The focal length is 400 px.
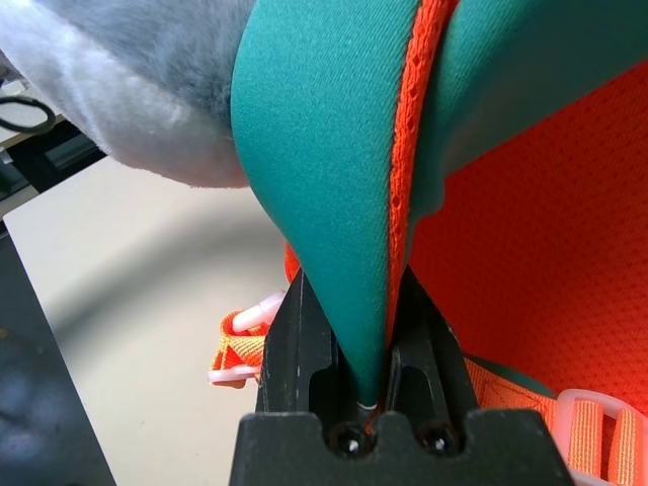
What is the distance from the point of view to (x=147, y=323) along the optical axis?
37.1cm

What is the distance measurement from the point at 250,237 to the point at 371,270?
14.29 inches

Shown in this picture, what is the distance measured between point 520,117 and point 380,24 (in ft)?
0.124

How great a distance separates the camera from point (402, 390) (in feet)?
0.260

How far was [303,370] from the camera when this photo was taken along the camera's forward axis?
0.077m

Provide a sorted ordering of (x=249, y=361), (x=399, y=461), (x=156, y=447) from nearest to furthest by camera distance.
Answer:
(x=399, y=461) < (x=249, y=361) < (x=156, y=447)

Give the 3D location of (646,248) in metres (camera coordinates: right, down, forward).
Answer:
(0.117, 0.002, 0.140)

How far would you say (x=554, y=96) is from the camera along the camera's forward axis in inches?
3.10

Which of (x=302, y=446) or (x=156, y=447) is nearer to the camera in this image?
(x=302, y=446)

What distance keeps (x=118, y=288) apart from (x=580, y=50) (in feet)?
1.474

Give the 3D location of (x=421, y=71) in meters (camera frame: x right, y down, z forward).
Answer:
(0.016, -0.027, 0.063)

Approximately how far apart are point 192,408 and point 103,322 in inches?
6.45

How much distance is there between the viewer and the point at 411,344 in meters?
0.080

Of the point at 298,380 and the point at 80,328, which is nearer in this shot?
the point at 298,380

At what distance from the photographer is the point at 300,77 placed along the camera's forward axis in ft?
0.231

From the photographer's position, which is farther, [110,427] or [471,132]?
[110,427]

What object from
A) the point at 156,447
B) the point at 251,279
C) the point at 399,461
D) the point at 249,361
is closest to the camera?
the point at 399,461

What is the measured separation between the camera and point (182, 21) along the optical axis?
87 millimetres

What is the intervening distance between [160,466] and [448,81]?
0.290 metres

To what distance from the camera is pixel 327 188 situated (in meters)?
0.075

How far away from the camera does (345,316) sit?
0.270ft

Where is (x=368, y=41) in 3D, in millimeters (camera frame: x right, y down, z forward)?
(8, -32, 64)
